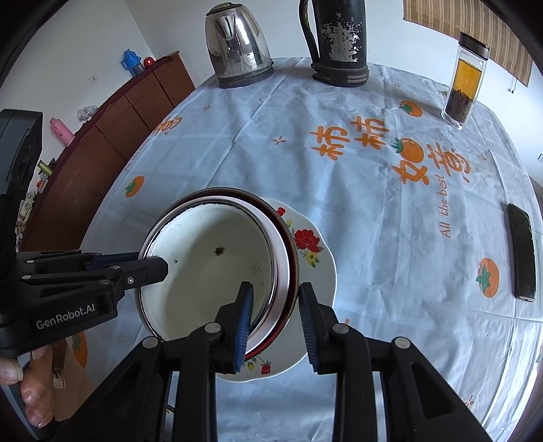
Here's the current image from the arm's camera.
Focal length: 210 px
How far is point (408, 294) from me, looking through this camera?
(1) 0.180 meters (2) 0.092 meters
(1)
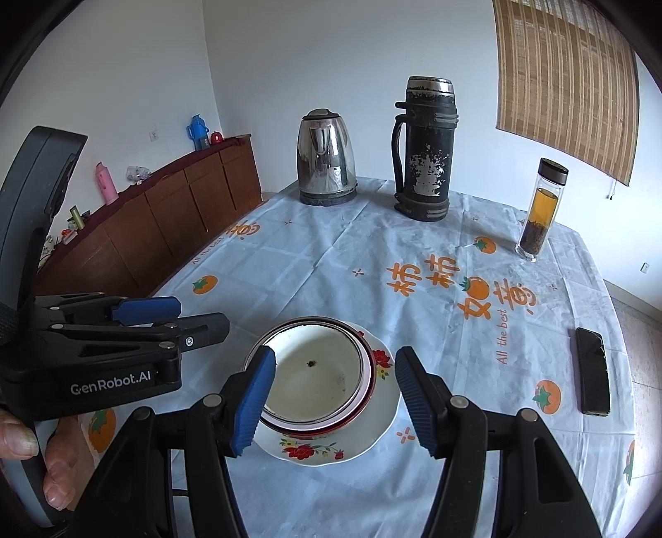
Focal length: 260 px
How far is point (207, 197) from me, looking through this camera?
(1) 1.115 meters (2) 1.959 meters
(2)
